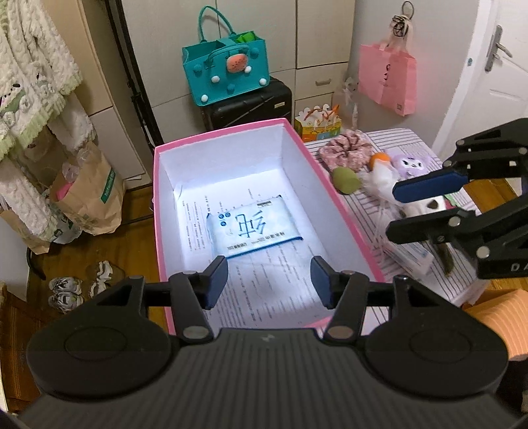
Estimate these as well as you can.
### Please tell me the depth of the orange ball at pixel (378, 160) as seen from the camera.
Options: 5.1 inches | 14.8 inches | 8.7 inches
14.8 inches

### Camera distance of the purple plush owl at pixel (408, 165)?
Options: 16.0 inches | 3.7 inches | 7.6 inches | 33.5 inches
16.0 inches

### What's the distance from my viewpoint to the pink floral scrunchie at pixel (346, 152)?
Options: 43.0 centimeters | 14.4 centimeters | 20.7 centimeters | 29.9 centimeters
43.0 centimeters

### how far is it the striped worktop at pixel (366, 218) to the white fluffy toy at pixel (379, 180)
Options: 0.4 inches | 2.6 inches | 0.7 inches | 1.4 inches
2.6 inches

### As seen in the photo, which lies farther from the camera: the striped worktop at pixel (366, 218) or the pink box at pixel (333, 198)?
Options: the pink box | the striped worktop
the striped worktop

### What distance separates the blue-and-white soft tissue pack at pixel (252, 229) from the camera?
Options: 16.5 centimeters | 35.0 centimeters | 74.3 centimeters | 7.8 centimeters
35.0 centimeters

